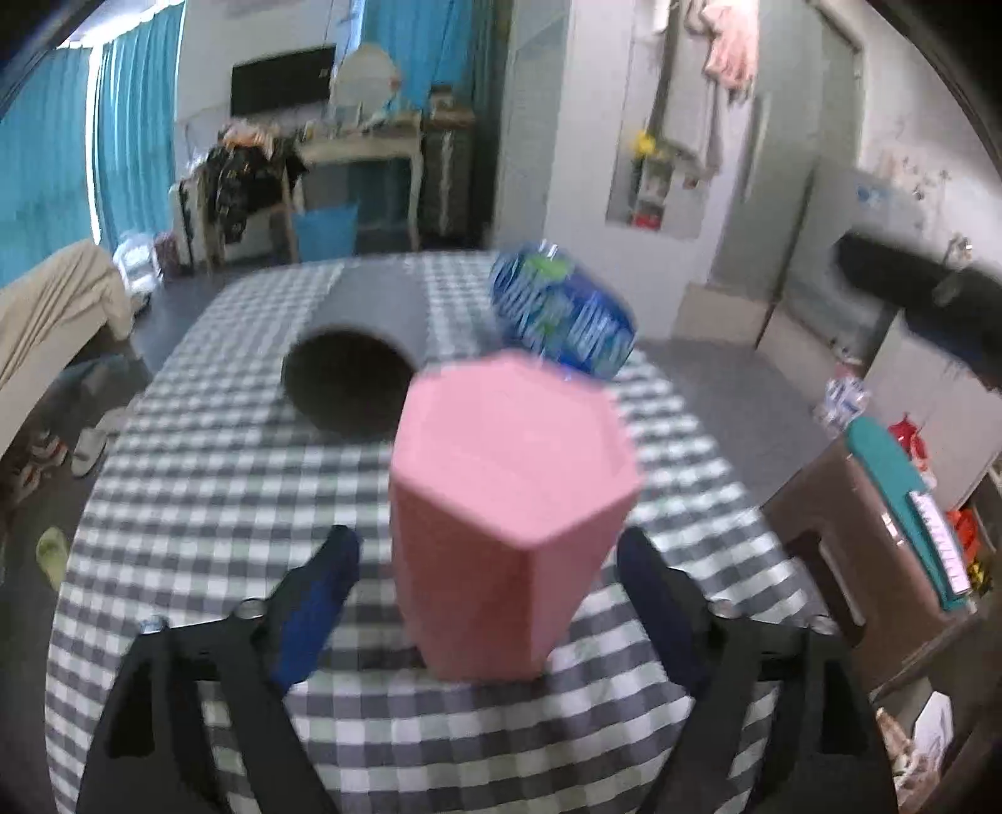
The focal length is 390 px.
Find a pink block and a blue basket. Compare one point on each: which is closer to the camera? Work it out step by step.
Pink block: pixel (516, 481), depth ≈ 6.5 cm
Blue basket: pixel (325, 233), depth ≈ 156.2 cm
Depths: 6.5 < 156.2
Closer: pink block
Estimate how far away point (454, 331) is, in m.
0.29
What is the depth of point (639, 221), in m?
1.10
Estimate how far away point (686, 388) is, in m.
1.20
